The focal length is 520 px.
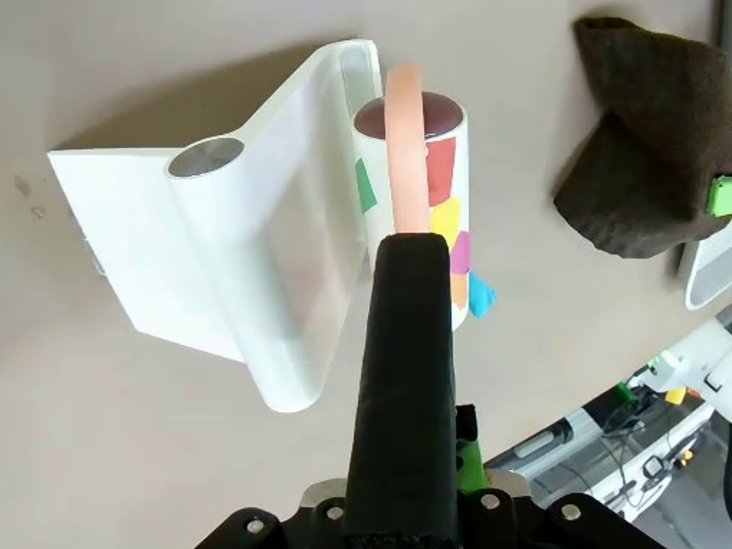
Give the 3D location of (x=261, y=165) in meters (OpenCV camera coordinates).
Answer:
(-0.031, -0.032, 0.147)

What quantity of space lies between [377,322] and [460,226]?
80 mm

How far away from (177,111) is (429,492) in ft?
0.599

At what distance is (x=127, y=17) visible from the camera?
0.561 ft

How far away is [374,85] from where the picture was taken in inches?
8.63

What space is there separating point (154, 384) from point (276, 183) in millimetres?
177

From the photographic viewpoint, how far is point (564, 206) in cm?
32.0

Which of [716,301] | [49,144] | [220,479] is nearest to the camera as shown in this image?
[49,144]

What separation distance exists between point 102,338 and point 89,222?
74 millimetres

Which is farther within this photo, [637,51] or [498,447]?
[498,447]

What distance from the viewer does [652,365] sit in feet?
2.737

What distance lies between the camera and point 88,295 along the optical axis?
0.229 metres

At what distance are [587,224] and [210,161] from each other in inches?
9.87

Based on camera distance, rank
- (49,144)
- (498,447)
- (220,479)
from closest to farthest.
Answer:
(49,144) < (220,479) < (498,447)

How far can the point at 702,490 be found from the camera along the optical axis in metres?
2.766

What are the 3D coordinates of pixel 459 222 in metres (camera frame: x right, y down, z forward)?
(0.033, -0.019, 0.183)

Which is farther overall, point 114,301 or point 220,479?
point 220,479

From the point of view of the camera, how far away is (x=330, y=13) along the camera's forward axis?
205 mm

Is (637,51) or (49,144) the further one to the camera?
(637,51)

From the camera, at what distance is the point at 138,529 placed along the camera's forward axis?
0.349 metres

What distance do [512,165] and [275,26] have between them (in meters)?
0.163

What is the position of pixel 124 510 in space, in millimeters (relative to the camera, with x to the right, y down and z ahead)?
(-179, 175, 330)

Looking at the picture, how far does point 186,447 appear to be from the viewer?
1.043 ft
